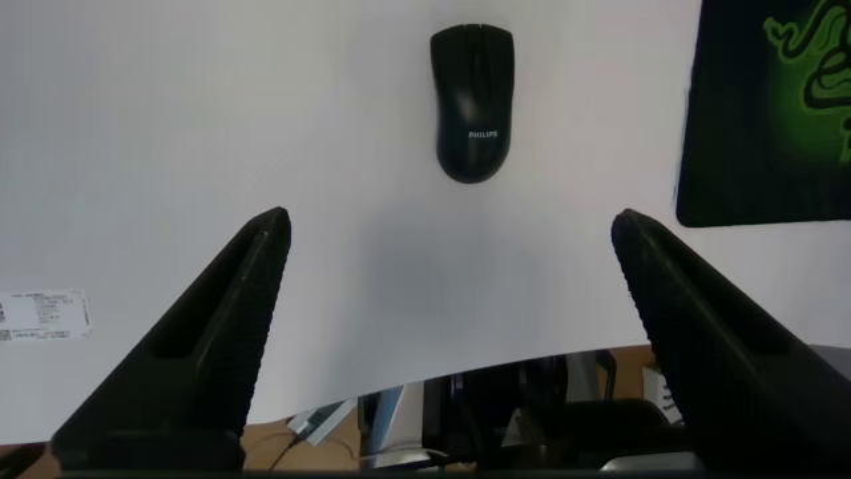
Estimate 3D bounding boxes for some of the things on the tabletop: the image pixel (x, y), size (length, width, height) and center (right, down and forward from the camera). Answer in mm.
black computer mouse: [474, 64], [105, 54, 36], [34, -95, 308] mm

